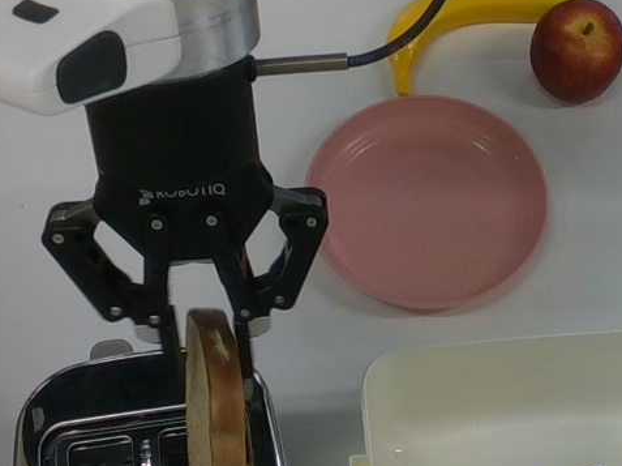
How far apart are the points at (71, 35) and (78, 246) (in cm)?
13.7
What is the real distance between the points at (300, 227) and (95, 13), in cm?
14.9
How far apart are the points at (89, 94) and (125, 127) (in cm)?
4.6
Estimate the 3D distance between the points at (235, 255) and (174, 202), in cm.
3.8
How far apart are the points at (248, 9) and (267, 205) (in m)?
0.10
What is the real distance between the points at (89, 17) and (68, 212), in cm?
13.4
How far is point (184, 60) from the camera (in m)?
0.48
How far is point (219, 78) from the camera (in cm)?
50.8
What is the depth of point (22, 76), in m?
0.43
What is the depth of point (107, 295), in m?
0.57
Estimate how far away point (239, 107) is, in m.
0.51
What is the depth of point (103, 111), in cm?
50.0
